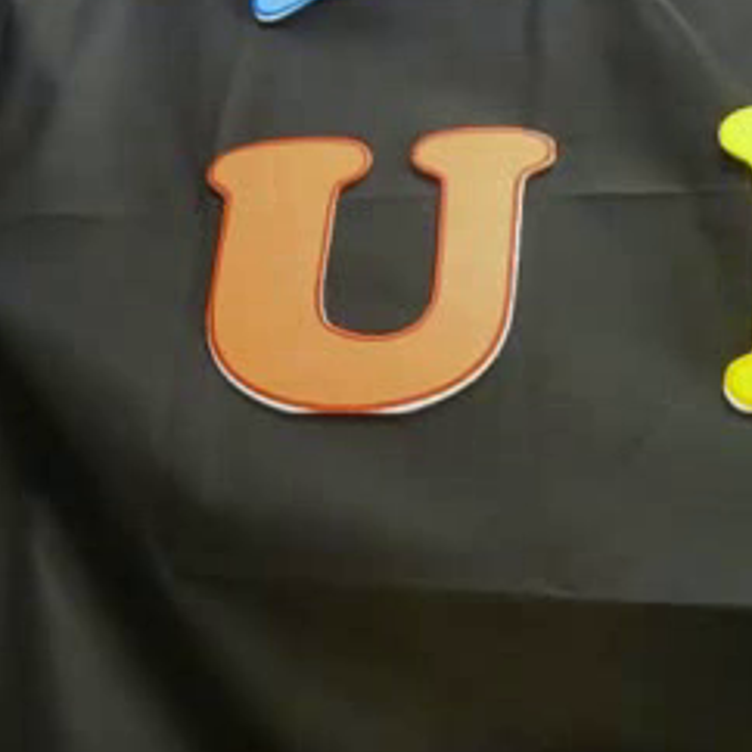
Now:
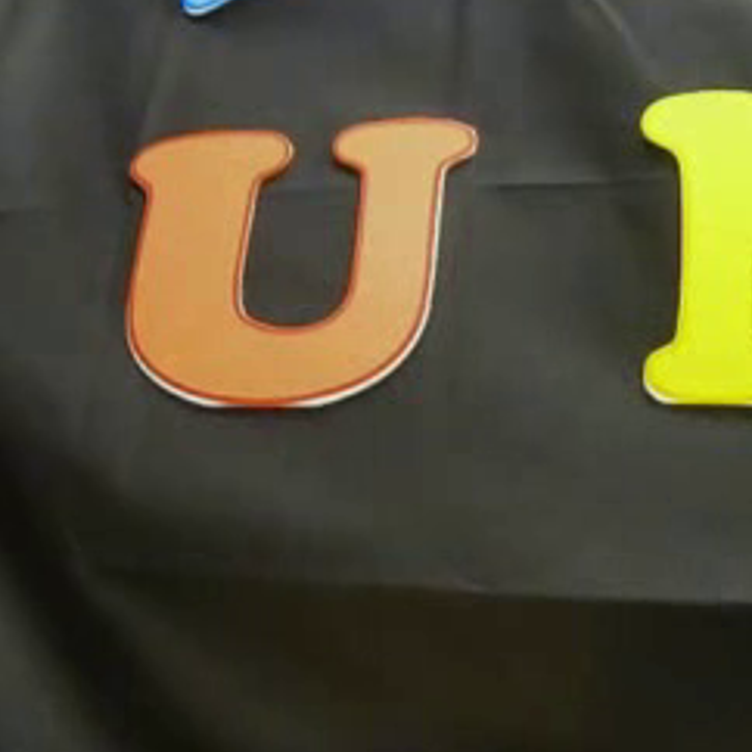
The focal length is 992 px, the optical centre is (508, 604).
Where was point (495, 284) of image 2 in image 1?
[577, 292]
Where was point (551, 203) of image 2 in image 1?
[631, 213]
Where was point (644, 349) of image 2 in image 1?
[725, 358]
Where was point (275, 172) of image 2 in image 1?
[353, 180]
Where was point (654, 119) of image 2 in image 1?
[730, 130]
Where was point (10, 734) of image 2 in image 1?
[91, 739]
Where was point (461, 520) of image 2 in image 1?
[546, 527]
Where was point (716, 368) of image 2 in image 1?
out of view
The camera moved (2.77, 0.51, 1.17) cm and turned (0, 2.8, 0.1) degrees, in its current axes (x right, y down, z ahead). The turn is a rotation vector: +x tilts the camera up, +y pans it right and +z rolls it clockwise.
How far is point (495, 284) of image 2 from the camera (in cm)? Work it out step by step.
In image 1: (577, 292)
Lens distortion: too large to triangulate
Depth by eye ≈ 75.3 cm
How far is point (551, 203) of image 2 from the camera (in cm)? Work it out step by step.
In image 1: (631, 213)
Lens distortion: too large to triangulate
Depth by eye ≈ 74.6 cm
